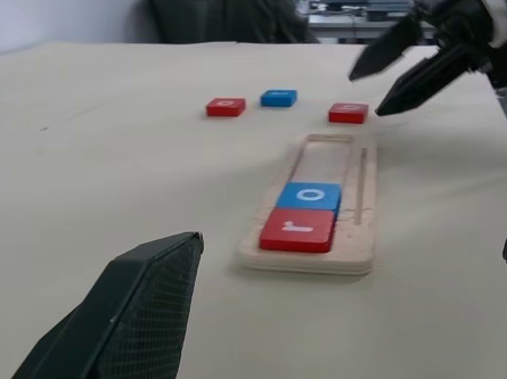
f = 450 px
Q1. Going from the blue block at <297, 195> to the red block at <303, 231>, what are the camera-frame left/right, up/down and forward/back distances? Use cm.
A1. right by 0.4 / down by 2.0 / back by 3.1

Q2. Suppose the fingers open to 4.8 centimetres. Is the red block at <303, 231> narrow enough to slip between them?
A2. Yep

